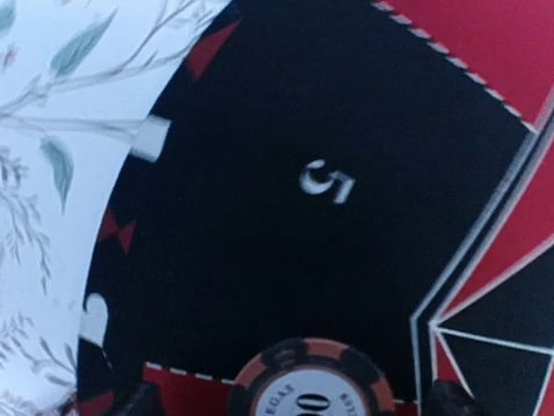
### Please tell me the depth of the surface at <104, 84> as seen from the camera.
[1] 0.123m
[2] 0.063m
[1]

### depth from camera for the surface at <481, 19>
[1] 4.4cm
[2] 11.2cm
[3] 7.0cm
[2]

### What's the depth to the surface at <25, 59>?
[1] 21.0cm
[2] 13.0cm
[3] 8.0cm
[2]

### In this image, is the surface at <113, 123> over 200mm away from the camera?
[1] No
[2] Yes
[1]

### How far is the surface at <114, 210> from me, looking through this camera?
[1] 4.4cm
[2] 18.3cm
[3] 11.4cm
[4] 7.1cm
[3]

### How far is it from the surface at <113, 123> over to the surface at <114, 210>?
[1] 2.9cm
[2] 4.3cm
[1]

